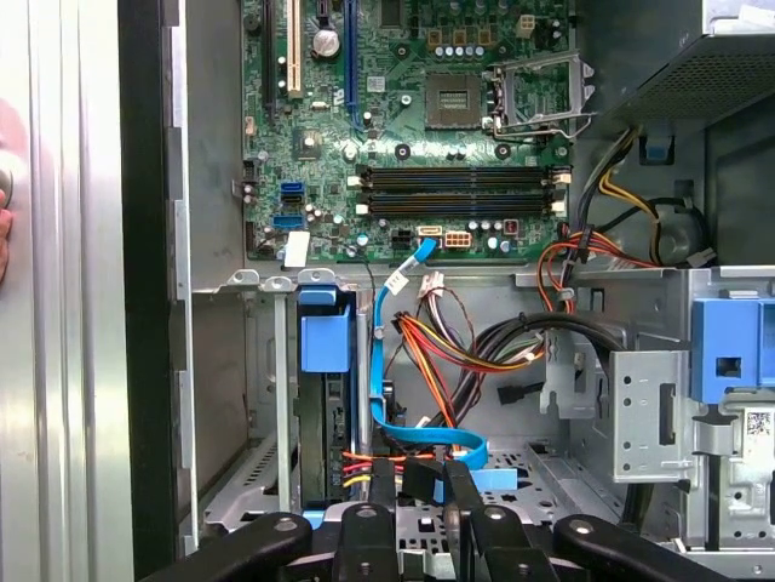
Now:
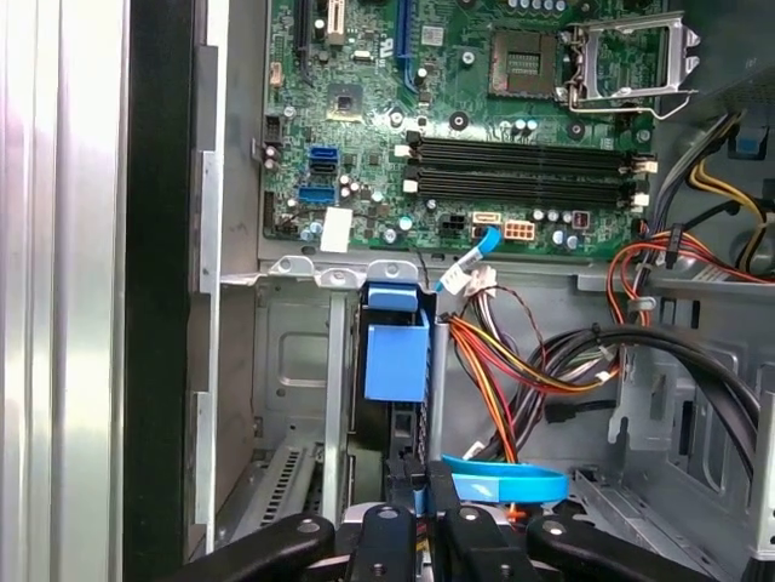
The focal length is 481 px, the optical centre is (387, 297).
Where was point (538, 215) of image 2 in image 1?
[472, 225]
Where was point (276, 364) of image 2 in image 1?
[265, 364]
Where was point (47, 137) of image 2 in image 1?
[72, 190]
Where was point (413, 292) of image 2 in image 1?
[333, 291]
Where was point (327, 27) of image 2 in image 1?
[287, 86]
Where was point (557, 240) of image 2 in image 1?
[492, 245]
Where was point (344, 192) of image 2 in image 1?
[310, 217]
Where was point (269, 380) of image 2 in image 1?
[260, 378]
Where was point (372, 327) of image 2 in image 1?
[304, 318]
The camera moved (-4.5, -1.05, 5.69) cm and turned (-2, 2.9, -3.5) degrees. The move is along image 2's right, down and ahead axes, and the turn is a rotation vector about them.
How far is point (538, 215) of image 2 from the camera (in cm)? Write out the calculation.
In image 1: (472, 225)
Lens distortion: small
Without the rotation = (472, 225) rotated by (2, -2.9, 3.5) degrees = (452, 213)
Shift in x = 452 - 538 = -86 px
Pixels from centre = 452 - 387 = 65 px
Depth = (focal length * move right - pixels from centre * move ahead) / shift = (481 * (-4.5) - 65 * 5.69) / (-86) = (-2164.5 - 369.85) / (-86) = -2534.35 / (-86) = 29.5 cm
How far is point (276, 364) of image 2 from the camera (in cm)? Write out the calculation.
In image 1: (265, 364)
Lens distortion: small
Without the rotation = (265, 364) rotated by (2, -2.9, 3.5) degrees = (236, 339)
Shift in x = 236 - 276 = -40 px
Pixels from centre = 236 - 387 = -151 px
Depth = (focal length * move right - pixels from centre * move ahead) / shift = (481 * (-4.5) - (-151) * 5.69) / (-40) = (-2164.5 - (-859.19)) / (-40) = -1305.31 / (-40) = 32.6 cm
